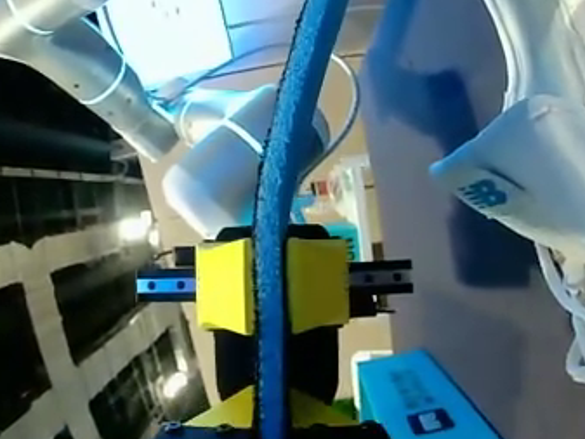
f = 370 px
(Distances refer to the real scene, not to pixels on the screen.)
Query: How far is the spot at pixel (131,190) away from the spot at pixel (283,163)? Tell me briefly.
Result: ~6.53 meters
Query: At what distance from the camera does the spot at pixel (280,408) appear? Tell me briefly.
Result: It's about 0.07 meters away.
Query: So which is further, the spot at pixel (264,271) or the spot at pixel (56,150)? Tell me briefly.
Result: That would be the spot at pixel (56,150).
Query: How much distance separates the camera from the spot at pixel (117,207)? Tell me briefly.
Result: It's about 5.57 meters away.
Query: distance between the spot at pixel (117,207) and the spot at pixel (264,271)? Tell me briefly.
Result: About 6.21 meters.
Query: Which of these two is further from the camera: the spot at pixel (283,163), the spot at pixel (131,190)? Tell me briefly.
Result: It's the spot at pixel (131,190).
Query: What is the depth value of the spot at pixel (339,84)? Tell me briefly.
Result: Estimated at 2.05 meters.
